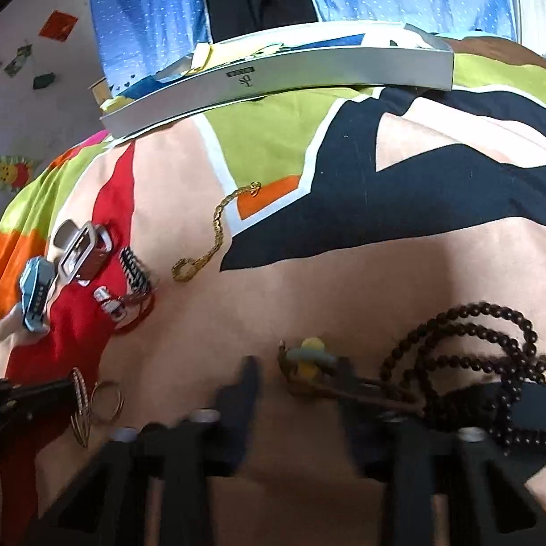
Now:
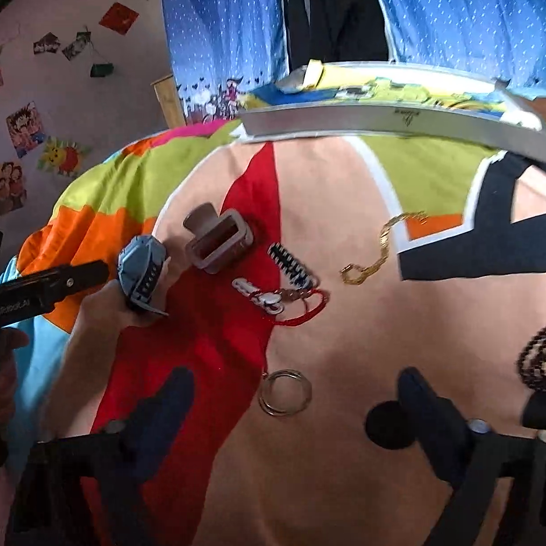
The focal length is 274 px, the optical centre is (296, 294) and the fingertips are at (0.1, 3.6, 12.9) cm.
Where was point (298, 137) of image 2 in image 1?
[155, 128]
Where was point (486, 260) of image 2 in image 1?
[329, 230]
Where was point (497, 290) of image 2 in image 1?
[344, 270]
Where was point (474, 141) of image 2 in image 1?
[338, 84]
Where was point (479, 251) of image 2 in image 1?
[320, 218]
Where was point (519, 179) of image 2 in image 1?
[391, 114]
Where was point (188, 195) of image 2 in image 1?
[70, 210]
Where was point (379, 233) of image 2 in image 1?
[213, 217]
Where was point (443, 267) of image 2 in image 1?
[272, 248]
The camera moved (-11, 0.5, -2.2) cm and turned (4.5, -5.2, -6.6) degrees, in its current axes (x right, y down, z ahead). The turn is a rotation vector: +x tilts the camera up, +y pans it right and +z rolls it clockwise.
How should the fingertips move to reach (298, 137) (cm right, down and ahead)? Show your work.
In image 1: (155, 128)
Lens distortion: too large to triangulate
Depth ≈ 26.5 cm
Right of the camera ≈ 0.2 cm
Down from the camera ≈ -17.3 cm
From the fingertips = (right, down, depth) − fingertips = (0.2, -17.3, 26.5) − (0.1, 3.6, 12.9) = (0.1, -20.9, 13.6) cm
Would the fingertips close on that exact spot? no
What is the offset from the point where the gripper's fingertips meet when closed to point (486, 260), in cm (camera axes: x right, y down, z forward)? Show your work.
In image 1: (329, 230)
Lens distortion: too large to triangulate
Depth ≈ 17.3 cm
Right of the camera ≈ 14.6 cm
Down from the camera ≈ -2.6 cm
From the fingertips = (right, down, depth) − fingertips = (14.6, -2.6, 17.3) − (0.1, 3.6, 12.9) = (14.5, -6.2, 4.4) cm
Would the fingertips close on that exact spot? no
